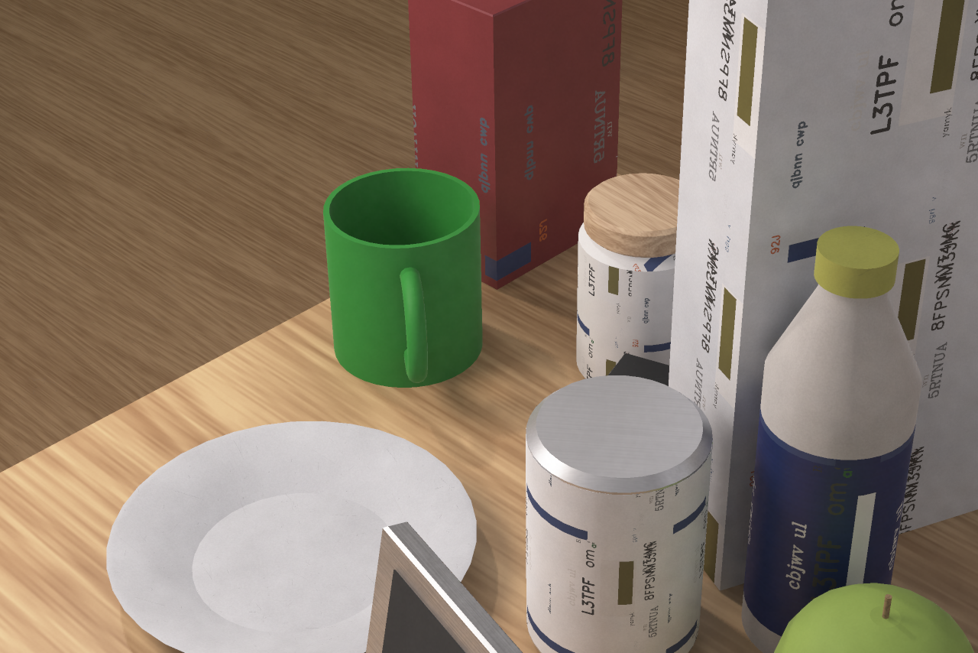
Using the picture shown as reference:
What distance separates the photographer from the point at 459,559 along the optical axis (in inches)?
30.09

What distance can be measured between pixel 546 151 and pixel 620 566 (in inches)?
12.95

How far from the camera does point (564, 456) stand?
0.676 metres

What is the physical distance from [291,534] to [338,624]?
0.065 m

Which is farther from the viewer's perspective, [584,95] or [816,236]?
[584,95]

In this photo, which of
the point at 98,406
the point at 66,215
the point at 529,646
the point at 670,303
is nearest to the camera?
the point at 529,646

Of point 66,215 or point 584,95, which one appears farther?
point 66,215

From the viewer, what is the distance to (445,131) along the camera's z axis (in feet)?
3.097

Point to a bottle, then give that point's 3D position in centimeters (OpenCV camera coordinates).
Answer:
[831,438], at (13.0, 4.2, 66.1)

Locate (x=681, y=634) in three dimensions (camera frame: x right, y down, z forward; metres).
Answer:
(0.079, 0.127, 0.721)

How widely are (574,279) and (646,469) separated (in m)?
0.321

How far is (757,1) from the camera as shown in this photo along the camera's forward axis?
61.8 centimetres

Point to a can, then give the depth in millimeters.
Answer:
[616,518], 671 millimeters

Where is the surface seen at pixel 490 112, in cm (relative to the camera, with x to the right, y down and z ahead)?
(0.1, -11.2, 91.0)

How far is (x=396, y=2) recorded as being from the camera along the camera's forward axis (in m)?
3.226

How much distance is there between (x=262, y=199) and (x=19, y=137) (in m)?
0.464

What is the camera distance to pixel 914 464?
77.7 centimetres

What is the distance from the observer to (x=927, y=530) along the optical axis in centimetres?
80.2

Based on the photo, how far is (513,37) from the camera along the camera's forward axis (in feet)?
2.936
